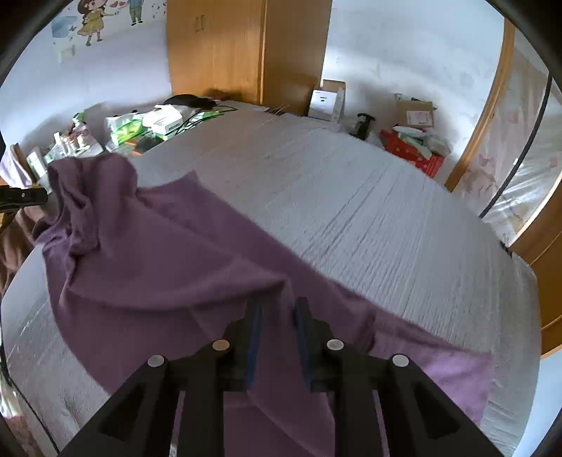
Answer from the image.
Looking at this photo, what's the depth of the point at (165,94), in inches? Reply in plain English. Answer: The point at (165,94) has a depth from the camera of 41.5 in.
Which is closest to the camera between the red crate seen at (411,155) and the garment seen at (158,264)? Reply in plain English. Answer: Measured from the camera, the closer of the red crate seen at (411,155) and the garment seen at (158,264) is the garment.
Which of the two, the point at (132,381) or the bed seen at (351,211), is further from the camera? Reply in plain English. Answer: Of the point at (132,381) and the bed seen at (351,211), the more distant from the viewpoint is the bed seen at (351,211).
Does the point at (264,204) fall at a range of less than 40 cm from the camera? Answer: yep
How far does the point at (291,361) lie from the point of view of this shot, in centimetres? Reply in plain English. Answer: The distance between the lens and the point at (291,361) is 12.2 cm.
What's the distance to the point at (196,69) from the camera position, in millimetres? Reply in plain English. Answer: The range from the camera to the point at (196,69) is 822 mm.
